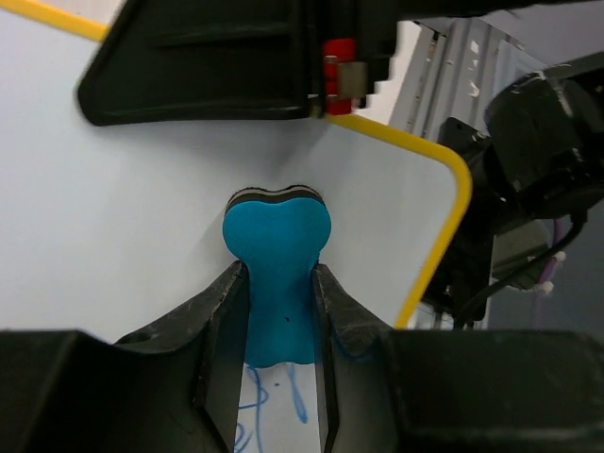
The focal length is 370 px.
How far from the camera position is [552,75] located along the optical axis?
22.0 cm

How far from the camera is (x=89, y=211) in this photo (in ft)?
0.476

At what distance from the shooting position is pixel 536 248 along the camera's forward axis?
347mm

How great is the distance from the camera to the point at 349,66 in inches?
3.82

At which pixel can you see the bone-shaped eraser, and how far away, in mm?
(276, 236), 132 mm

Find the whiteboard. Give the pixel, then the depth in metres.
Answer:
(113, 217), 0.147 metres

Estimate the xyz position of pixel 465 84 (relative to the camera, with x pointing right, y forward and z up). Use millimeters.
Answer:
(195, 418, 166)

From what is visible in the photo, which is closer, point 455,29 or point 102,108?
point 102,108

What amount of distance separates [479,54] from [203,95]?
0.452m

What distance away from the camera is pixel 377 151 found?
0.141 m

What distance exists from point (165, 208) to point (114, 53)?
0.058 metres

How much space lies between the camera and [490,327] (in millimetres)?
307

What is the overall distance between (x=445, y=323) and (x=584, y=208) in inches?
4.94

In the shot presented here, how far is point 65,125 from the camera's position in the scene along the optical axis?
0.434 feet

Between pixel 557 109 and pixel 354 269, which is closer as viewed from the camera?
pixel 354 269

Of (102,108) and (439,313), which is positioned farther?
(439,313)

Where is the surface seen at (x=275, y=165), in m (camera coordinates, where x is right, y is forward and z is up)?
(-0.008, 0.143, 0.025)

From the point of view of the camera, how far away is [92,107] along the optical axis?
0.122 metres

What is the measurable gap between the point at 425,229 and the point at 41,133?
151 millimetres
